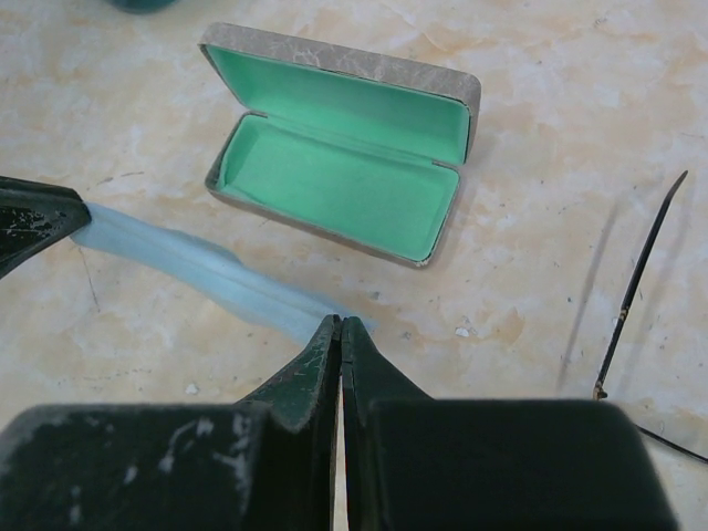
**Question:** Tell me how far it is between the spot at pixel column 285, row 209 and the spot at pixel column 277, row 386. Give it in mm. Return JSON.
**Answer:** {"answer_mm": 215}

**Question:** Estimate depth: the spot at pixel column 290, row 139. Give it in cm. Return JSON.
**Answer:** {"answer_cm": 30.3}

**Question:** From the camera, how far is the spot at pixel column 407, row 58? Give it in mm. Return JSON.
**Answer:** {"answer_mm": 313}

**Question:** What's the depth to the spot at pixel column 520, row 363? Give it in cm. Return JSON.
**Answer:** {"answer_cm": 24.2}

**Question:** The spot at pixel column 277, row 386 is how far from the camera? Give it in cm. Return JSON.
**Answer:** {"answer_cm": 8.8}

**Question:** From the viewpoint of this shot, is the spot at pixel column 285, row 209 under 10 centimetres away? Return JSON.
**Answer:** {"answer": false}

